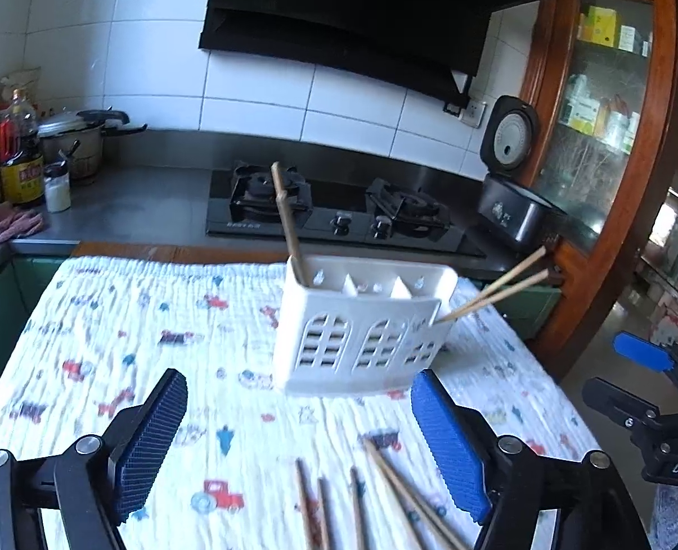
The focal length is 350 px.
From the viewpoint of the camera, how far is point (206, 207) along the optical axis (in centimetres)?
76.8

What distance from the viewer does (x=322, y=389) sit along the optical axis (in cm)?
37.2

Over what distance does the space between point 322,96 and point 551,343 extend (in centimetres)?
116.2

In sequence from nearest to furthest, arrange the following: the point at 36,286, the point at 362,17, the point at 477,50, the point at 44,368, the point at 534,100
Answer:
the point at 44,368 < the point at 36,286 < the point at 362,17 < the point at 477,50 < the point at 534,100

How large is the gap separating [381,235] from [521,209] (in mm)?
502

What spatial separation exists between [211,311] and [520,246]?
37.73 inches

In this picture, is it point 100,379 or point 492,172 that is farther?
point 492,172

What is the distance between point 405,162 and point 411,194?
193mm

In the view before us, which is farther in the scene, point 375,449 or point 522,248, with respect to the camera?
point 522,248

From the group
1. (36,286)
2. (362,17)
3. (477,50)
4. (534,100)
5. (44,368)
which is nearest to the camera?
(44,368)

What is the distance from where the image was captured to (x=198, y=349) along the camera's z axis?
0.388 metres

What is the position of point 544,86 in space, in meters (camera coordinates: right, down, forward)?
(0.855, -0.756, 1.067)

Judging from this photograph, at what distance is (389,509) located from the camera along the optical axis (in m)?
0.271

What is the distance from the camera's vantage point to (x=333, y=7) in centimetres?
77.7

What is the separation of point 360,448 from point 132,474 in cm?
30.2

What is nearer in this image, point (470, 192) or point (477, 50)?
point (477, 50)

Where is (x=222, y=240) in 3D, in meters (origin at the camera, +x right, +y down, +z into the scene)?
(-0.230, -0.069, 0.659)

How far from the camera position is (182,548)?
19.1 cm

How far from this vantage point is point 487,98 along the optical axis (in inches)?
45.53

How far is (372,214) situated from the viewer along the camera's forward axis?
97.7 centimetres

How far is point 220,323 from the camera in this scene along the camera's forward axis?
435 millimetres

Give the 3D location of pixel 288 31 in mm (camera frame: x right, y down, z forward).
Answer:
(-124, -713, 822)

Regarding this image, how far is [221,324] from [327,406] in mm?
179
